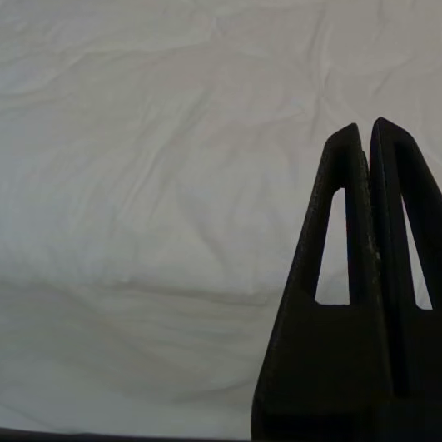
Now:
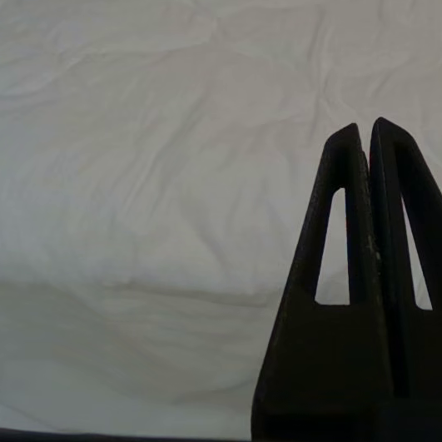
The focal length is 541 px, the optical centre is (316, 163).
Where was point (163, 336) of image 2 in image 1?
[163, 336]
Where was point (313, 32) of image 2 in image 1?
[313, 31]
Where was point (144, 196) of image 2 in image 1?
[144, 195]
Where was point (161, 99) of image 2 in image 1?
[161, 98]
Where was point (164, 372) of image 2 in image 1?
[164, 372]
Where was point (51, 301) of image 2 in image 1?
[50, 301]
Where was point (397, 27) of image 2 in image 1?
[397, 27]
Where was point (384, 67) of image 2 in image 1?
[384, 66]
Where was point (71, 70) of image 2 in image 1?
[70, 69]
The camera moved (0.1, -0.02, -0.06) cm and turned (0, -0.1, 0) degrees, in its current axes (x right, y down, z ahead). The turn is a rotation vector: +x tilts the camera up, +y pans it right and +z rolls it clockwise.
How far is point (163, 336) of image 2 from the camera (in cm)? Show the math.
Match in image 1: (163, 336)
Lens distortion: small
Corrected for the turn = (163, 336) rotated by (0, 0.1, 0) degrees = (164, 336)
Disparity in x = 164 − 163 = 1 px, too small to triangulate
Depth ≈ 47.1 cm
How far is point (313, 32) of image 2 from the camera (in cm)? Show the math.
Match in image 1: (313, 31)
Lens distortion: small
Corrected for the turn = (313, 31) rotated by (0, 0.1, 0) degrees = (314, 31)
Disparity in x = 314 − 313 = 1 px, too small to triangulate
Depth ≈ 70.3 cm
